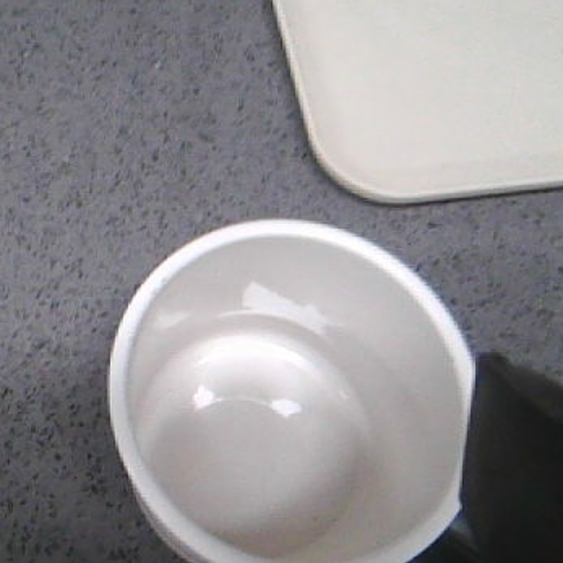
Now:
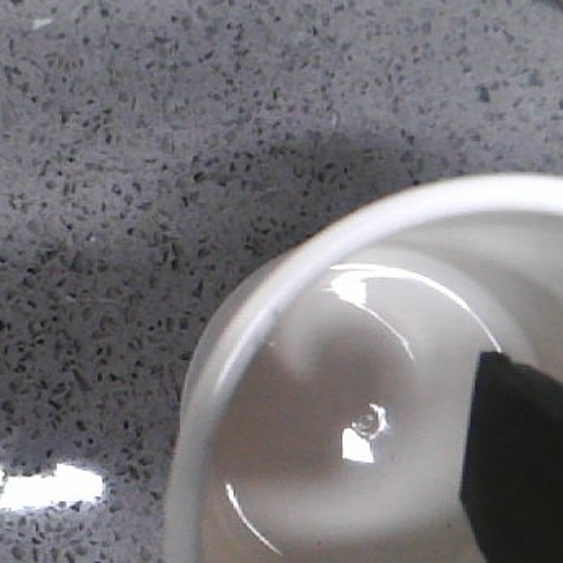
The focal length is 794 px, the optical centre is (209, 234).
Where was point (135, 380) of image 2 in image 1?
[96, 429]
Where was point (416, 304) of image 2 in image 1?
[282, 374]
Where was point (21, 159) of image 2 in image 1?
[25, 290]
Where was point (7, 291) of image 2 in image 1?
[11, 372]
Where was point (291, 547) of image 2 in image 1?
hidden
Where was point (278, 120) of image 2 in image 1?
hidden
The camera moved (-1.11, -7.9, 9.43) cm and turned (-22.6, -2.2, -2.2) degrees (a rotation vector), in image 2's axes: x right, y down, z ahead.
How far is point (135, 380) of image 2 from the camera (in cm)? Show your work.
Same point in image 1: (96, 429)
Lens distortion: small
Without the rotation = (96, 429) rotated by (22.6, 2.2, 2.2) degrees = (128, 107)
Disparity in y = 107 - 380 = -273 px
Pixels from centre = 107 - 234 = -127 px
Depth = (focal length * move down - pixels from centre * move ahead) / disparity = (794 * (-7.9) - (-127) * 9.43) / (-273) = (-6272.6 - (-1197.61)) / (-273) = -5074.99 / (-273) = 18.6 cm
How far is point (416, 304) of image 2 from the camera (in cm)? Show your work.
Same point in image 1: (282, 374)
Lens distortion: small
Without the rotation = (282, 374) rotated by (22.6, 2.2, 2.2) degrees = (315, 60)
Disparity in y = 60 - 304 = -244 px
Pixels from centre = 60 - 234 = -174 px
Depth = (focal length * move down - pixels from centre * move ahead) / disparity = (794 * (-7.9) - (-174) * 9.43) / (-244) = (-6272.6 - (-1640.82)) / (-244) = -4631.78 / (-244) = 19.0 cm
